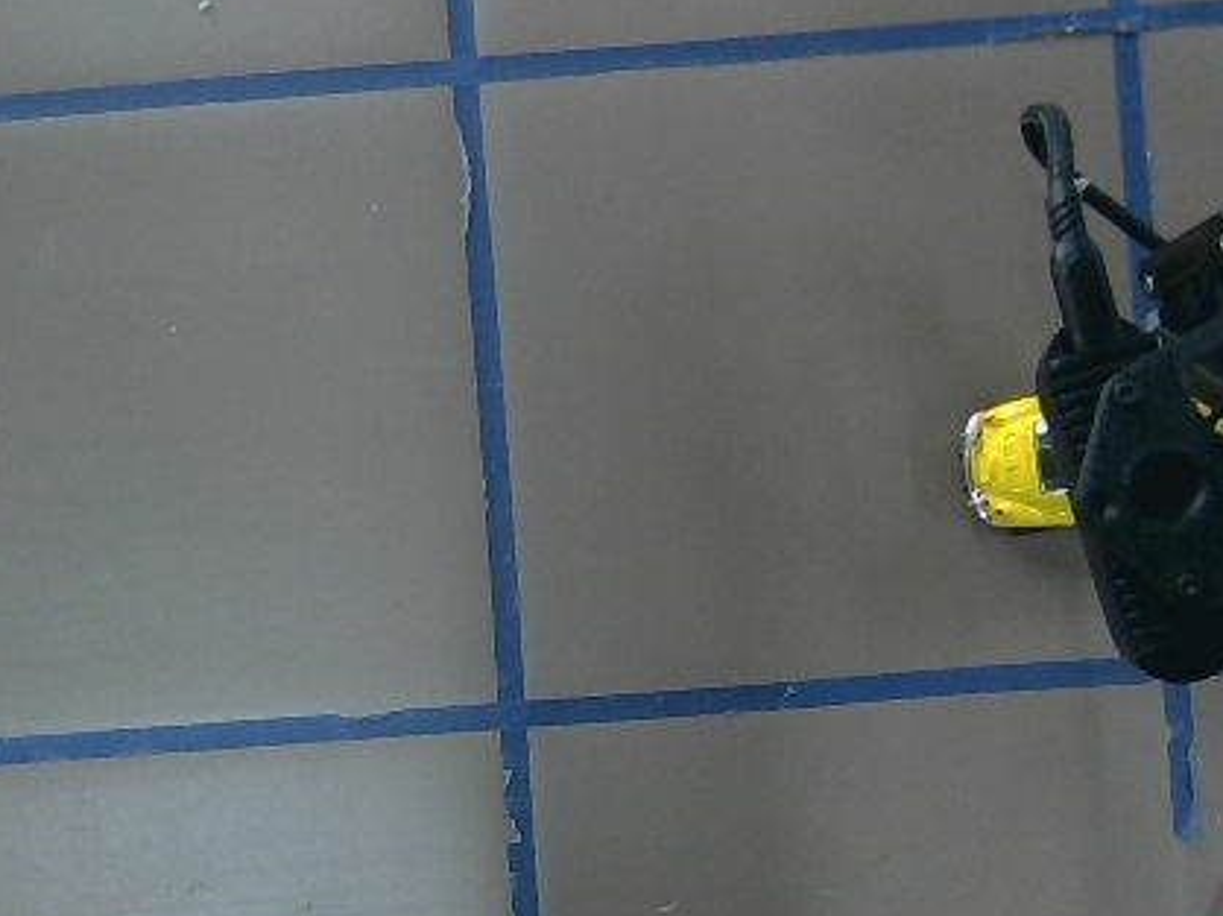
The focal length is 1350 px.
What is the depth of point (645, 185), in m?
0.50
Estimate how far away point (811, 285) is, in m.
0.50
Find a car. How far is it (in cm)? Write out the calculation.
Position in the image: (1013, 487)
Edges: (999, 404), (1025, 530)
Span in pixels = sqrt((1025 - 999)**2 + (530 - 404)**2) = 129 px
True span ~ 4.6 cm
Depth = focal length * true span / span in pixels = 1350 * 4.6 / 129 = 48.1 cm
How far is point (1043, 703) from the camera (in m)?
0.50
